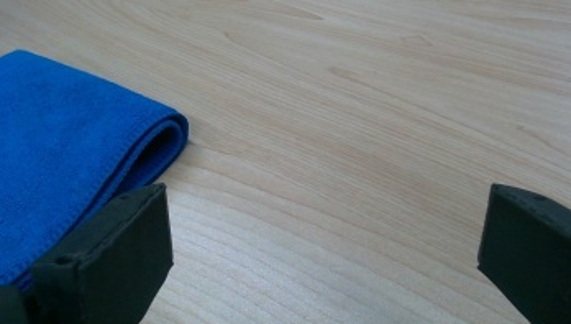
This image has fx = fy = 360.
### What's the range from the camera to the spot at (287, 78), in centimetres?
approximately 23.5 centimetres

### What's the range from the camera to the spot at (141, 23), in centimetres?
approximately 29.4 centimetres

### What's the range from the camera to the spot at (406, 127), in centimetres?
approximately 20.0 centimetres

### What's the range from the camera to the spot at (245, 298), in centimetres?
approximately 14.6 centimetres

### What's the range from the camera to the spot at (350, 277), in centimetres?
approximately 14.8 centimetres

